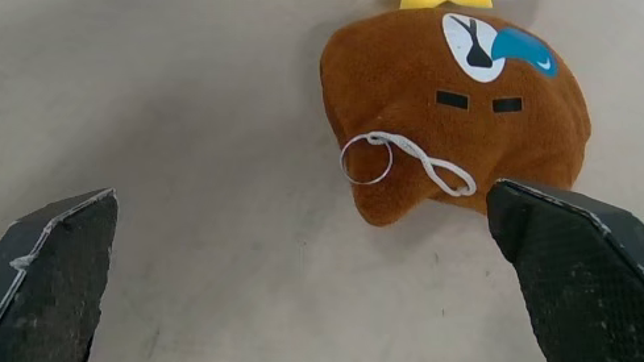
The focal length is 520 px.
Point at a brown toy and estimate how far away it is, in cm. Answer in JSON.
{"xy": [447, 102], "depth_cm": 17.1}
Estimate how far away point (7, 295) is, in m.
0.063
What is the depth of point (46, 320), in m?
0.070
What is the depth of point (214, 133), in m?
0.205
